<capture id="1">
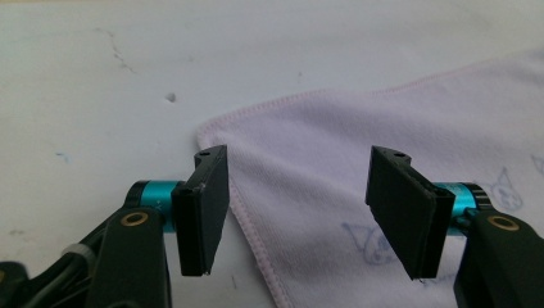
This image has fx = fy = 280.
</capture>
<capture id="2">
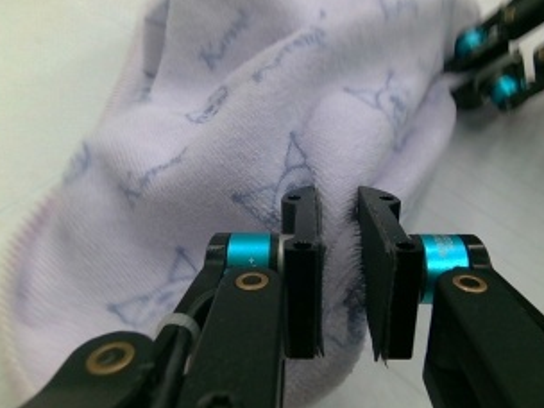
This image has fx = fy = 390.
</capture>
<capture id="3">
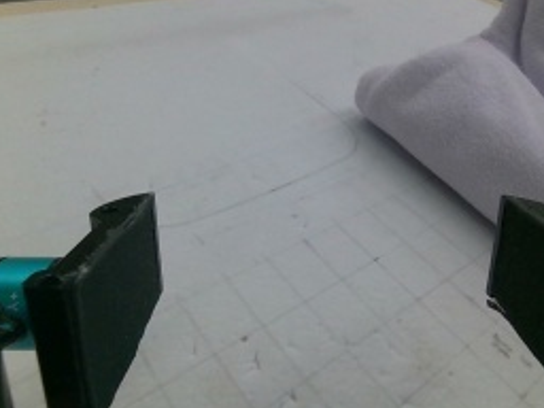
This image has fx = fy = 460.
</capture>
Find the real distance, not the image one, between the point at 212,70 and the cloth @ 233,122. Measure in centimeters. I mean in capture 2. 6.3 centimeters
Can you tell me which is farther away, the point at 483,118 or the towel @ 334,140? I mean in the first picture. The point at 483,118
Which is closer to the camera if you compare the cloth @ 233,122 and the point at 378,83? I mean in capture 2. The cloth @ 233,122
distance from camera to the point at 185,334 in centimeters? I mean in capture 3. 15.7 centimeters
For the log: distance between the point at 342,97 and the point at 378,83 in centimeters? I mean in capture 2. 2.3 centimeters
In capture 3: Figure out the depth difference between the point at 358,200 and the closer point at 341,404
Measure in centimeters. 7.5 centimeters
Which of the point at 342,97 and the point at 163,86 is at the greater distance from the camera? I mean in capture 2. The point at 163,86
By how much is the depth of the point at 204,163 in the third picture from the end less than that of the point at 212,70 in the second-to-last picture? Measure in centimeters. 7.3 centimeters
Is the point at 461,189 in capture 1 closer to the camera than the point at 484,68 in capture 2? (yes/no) Yes
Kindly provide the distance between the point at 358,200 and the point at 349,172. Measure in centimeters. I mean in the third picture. 2.1 centimeters
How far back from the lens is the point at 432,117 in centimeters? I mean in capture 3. 23.1 centimeters
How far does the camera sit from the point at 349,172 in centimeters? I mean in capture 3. 23.6 centimeters
